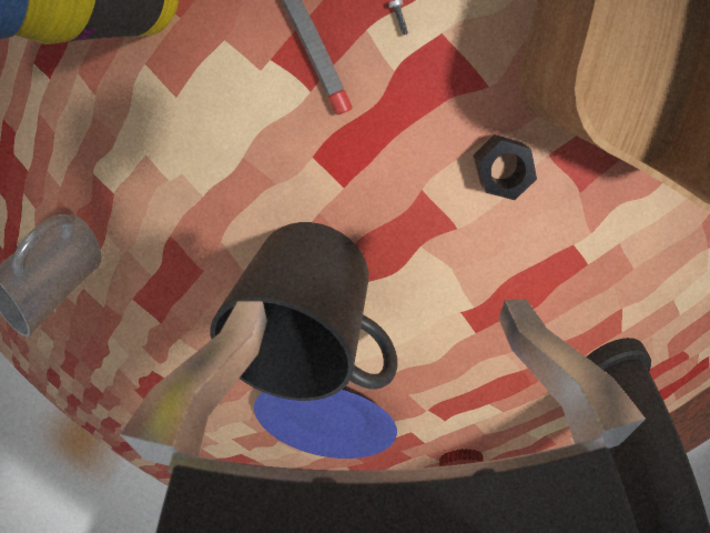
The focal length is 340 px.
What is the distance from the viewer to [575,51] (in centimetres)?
9.6

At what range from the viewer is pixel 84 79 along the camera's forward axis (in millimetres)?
180

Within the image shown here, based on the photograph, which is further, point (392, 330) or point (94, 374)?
point (94, 374)

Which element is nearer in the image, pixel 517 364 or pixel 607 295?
pixel 607 295

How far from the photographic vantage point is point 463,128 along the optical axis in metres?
0.181

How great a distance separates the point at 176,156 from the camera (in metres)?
0.211

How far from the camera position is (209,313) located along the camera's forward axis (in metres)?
0.291

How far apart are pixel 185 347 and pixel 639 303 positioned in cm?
44.0

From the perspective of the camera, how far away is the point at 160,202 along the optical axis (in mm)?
234

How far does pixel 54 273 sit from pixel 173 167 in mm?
147

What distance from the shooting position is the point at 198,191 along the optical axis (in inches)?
8.86

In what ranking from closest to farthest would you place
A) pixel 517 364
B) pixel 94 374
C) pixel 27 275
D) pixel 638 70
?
pixel 638 70
pixel 27 275
pixel 517 364
pixel 94 374

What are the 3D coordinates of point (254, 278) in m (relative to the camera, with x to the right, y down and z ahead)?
(-0.053, 0.006, 0.177)

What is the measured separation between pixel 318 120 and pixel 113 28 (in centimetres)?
13.5

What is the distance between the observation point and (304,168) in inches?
8.16

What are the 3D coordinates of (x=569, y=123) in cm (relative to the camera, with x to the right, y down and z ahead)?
(9.3, -6.2, 12.0)

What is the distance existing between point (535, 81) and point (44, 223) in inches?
13.37
